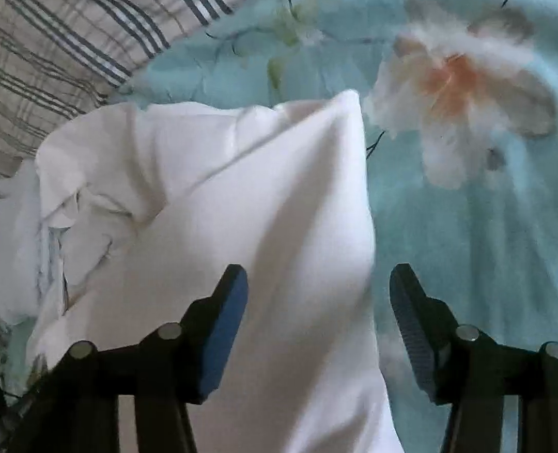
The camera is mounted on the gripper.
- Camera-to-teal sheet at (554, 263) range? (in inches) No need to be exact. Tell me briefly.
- Estimated at 3 inches.
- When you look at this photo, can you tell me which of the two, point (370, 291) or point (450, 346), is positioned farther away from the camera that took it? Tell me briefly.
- Looks like point (370, 291).
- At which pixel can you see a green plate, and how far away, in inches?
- There isn't a green plate in this view.
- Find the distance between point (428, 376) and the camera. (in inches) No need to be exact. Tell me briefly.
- It's roughly 3 inches from the lens.
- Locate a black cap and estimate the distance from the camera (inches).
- There isn't a black cap in this view.
